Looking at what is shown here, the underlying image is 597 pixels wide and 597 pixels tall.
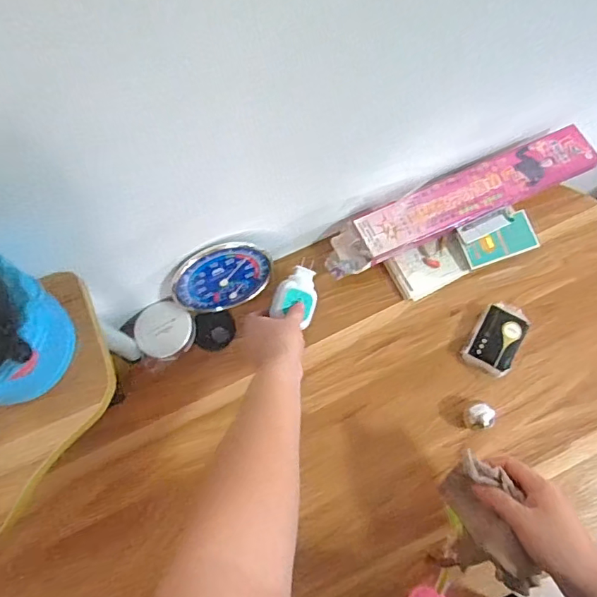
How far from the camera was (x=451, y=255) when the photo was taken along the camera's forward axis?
0.63m

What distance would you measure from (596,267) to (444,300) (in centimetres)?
20.7

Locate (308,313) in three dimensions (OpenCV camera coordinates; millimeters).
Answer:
(12, 18, 589)

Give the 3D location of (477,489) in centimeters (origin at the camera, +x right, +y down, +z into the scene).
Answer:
(16.9, 18.1, 45.7)

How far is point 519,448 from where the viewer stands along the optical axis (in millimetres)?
582

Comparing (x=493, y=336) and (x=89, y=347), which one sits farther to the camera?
(x=493, y=336)

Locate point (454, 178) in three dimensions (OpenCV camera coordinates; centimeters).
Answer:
(20.4, -15.7, 62.9)

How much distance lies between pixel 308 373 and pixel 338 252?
162mm

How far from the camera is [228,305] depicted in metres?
0.61

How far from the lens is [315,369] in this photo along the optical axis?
0.62 m

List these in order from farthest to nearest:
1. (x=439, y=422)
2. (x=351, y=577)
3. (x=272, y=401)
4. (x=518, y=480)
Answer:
(x=439, y=422) → (x=351, y=577) → (x=518, y=480) → (x=272, y=401)

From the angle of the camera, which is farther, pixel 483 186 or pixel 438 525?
pixel 483 186

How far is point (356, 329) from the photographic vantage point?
0.63 metres

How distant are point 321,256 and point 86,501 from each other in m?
0.41

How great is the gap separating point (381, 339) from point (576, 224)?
0.31 m

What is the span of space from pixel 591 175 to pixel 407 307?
0.78 meters

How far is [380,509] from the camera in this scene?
56.0 cm

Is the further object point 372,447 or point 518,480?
point 372,447

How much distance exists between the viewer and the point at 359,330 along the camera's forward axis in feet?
2.07

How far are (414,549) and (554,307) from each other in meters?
0.35

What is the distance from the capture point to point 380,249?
604 mm

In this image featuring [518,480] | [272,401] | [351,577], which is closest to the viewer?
[272,401]

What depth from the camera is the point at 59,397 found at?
410 millimetres
